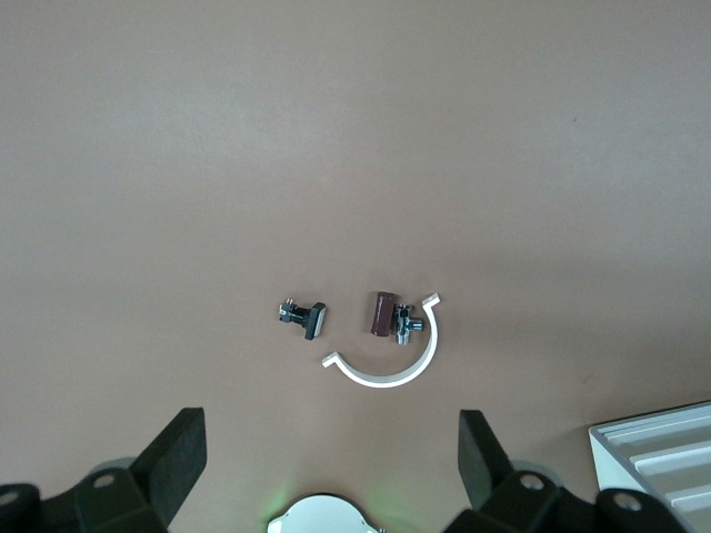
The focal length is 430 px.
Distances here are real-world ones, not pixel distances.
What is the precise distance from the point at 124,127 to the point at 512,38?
21.54 inches

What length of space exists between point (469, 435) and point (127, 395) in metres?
0.698

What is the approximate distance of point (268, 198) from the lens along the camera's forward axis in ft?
2.028

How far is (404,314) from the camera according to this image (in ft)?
2.067

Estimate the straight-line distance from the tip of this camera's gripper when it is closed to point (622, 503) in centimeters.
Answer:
9.8

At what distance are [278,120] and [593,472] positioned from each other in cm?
73.3

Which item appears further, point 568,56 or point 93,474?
point 568,56

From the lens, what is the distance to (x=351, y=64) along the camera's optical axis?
0.581m

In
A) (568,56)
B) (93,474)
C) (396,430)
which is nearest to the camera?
(93,474)

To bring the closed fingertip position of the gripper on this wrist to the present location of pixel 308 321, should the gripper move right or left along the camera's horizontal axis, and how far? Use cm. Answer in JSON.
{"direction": "left", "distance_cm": 6.4}

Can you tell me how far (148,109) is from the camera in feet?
1.963

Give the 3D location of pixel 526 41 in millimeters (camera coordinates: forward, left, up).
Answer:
(569, -223, 306)

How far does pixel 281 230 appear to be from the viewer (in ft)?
2.056

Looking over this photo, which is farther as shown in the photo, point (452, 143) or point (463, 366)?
point (463, 366)

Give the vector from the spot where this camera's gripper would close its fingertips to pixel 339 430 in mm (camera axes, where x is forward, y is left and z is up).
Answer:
(522, 21, -192)

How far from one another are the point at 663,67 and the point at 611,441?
0.537 m

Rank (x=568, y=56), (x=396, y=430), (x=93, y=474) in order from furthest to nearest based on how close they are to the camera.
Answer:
(x=396, y=430)
(x=568, y=56)
(x=93, y=474)

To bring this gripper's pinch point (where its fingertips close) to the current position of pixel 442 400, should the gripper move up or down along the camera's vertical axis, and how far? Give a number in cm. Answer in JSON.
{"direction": "down", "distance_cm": 13.9}

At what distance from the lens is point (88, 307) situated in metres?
0.657

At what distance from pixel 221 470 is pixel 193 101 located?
1.887 ft

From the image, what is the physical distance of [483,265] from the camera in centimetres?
62.9

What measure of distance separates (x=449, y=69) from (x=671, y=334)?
0.512 metres

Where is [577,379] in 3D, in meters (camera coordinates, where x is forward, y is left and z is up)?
(0.660, -0.336, -0.167)

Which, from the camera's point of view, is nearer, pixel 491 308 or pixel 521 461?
pixel 491 308

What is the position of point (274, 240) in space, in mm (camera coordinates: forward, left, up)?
(630, 123, 45)

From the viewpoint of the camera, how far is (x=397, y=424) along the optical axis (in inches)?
26.84

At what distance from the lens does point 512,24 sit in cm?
56.6
